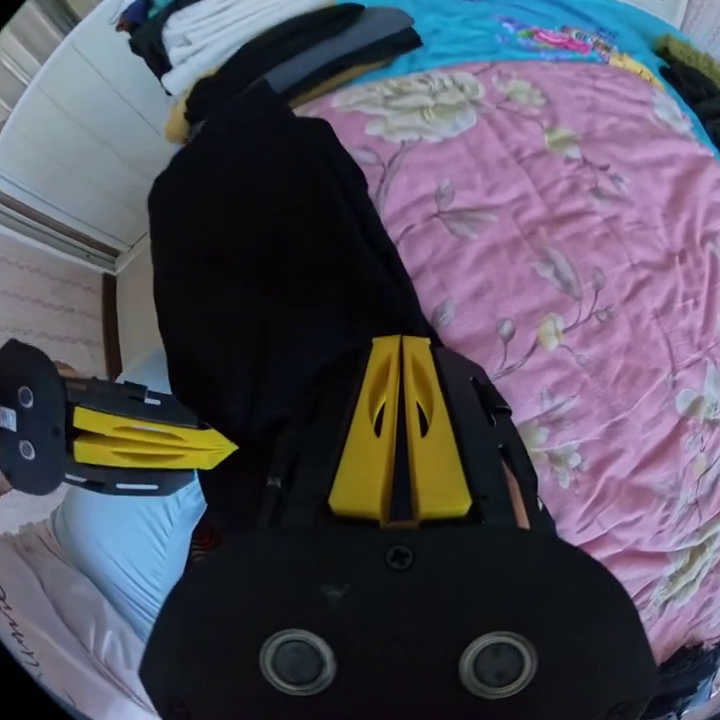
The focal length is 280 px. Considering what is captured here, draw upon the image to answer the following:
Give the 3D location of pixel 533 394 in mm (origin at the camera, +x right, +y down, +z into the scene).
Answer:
(150, 33, 214)

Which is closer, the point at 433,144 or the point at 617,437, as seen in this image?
the point at 617,437

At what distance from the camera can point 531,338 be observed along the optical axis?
216 millimetres

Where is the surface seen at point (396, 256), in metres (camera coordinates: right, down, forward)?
(0.029, -0.086, 0.220)

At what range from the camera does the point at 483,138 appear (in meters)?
0.245

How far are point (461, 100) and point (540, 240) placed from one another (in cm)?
23.9

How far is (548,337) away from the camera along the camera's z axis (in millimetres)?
212

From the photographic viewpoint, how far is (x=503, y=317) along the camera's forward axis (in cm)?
22.2

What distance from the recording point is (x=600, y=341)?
20.2 centimetres

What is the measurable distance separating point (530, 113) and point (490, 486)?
0.438 m

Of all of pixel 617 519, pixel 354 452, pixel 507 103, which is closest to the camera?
pixel 354 452

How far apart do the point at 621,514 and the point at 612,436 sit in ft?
0.327

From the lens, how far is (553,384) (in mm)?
210

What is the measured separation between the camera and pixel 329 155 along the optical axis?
21.8 centimetres

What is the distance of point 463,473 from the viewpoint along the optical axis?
0.213 ft

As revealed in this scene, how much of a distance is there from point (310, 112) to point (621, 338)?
0.466m

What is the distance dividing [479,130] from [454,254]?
190 millimetres

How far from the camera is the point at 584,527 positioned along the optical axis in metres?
0.195

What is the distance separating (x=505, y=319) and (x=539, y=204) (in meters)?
0.142

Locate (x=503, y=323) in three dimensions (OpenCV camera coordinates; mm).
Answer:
(125, -31, 222)

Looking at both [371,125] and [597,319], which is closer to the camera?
[597,319]

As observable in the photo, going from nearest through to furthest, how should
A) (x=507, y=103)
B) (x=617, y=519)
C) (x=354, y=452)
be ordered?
(x=354, y=452) < (x=617, y=519) < (x=507, y=103)
